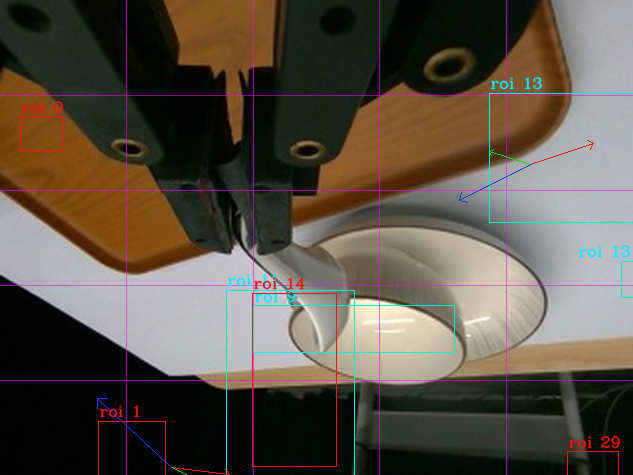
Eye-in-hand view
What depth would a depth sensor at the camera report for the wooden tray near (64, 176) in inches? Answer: 12.6 inches.
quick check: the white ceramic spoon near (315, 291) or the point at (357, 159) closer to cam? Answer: The white ceramic spoon near (315, 291).
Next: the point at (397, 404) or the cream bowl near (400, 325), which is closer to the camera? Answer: The cream bowl near (400, 325).
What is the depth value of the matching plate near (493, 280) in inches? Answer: 12.4 inches.
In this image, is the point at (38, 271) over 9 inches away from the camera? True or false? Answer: True.
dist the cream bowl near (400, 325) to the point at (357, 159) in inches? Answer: 5.4 inches.
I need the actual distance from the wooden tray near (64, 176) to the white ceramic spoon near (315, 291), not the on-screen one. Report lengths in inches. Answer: 10.3 inches.
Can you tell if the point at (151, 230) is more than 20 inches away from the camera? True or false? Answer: False.
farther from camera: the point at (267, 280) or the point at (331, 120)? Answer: The point at (267, 280).
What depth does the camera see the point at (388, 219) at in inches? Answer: 10.4 inches.
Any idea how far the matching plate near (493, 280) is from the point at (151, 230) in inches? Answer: 10.6 inches.
